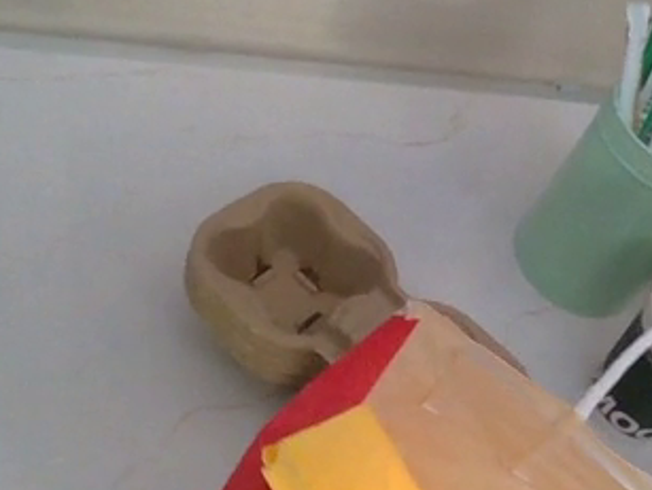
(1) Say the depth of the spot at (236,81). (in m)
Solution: The spot at (236,81) has a depth from the camera of 0.675m.
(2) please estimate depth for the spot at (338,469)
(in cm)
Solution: The camera is separated from the spot at (338,469) by 22.6cm.
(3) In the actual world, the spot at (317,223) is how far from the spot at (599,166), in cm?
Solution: The straight-line distance between the spot at (317,223) and the spot at (599,166) is 18.7cm.
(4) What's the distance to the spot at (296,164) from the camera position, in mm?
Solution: The camera sees the spot at (296,164) at a depth of 637mm.
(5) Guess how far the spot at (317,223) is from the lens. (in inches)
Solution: Relative to the camera, the spot at (317,223) sits at a depth of 20.3in.
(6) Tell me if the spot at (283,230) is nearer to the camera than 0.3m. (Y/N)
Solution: N.
